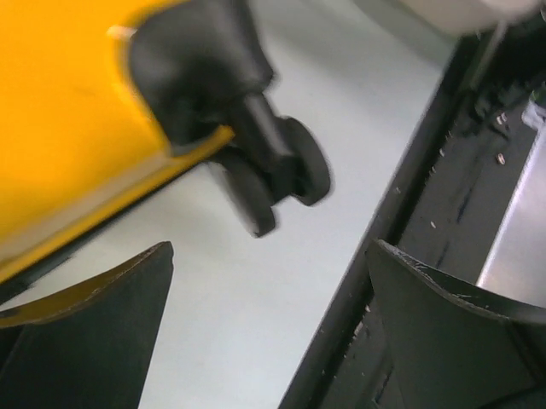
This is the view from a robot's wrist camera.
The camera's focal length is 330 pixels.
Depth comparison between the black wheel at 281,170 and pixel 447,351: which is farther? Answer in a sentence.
Out of the black wheel at 281,170 and pixel 447,351, the one further from the camera is the black wheel at 281,170.
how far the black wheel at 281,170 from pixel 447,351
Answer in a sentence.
The straight-line distance between the black wheel at 281,170 and pixel 447,351 is 0.110 m.
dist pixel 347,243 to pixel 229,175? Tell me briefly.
Between pixel 347,243 and pixel 229,175, the distance is 0.238 m.
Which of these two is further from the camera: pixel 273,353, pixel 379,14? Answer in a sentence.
Of pixel 273,353 and pixel 379,14, the one sitting further away is pixel 379,14.
